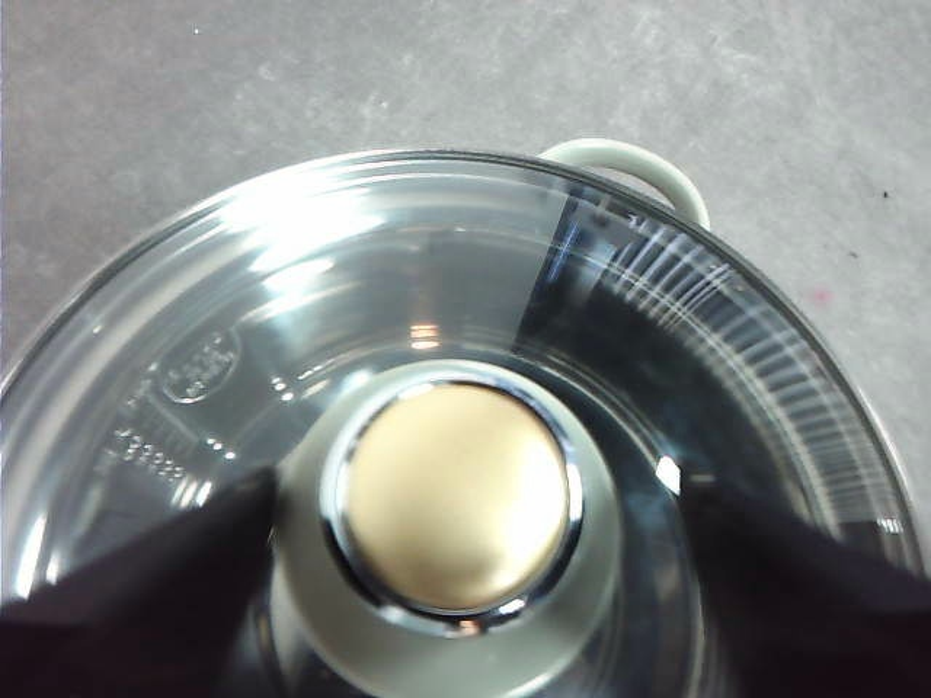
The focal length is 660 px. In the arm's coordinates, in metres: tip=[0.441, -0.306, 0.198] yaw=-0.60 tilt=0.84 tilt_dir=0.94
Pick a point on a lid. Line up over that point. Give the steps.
Lid: at (621, 374)
Where the gripper would land: (476, 483)
Offset right in the picture ~ 0.049 m
Offset up in the picture ~ 0.056 m
Picture right, in the arm's axes = (cos(yaw), sin(yaw)) = (cos(-0.60), sin(-0.60)) = (0.825, -0.565)
Picture up, in the arm's axes = (-sin(yaw), cos(yaw)) = (0.565, 0.825)
Move = offset right * picture right + offset up * picture up = 0.049 * (0.825, -0.565) + 0.056 * (0.565, 0.825) = (0.072, 0.019) m
Target = tip + move = (0.441, -0.306) + (0.072, 0.019) = (0.513, -0.287) m
Length of the move = sqrt(0.072**2 + 0.019**2) = 0.074 m
Lined up before the move (within 0.02 m)? 0.074 >= 0.02, so no
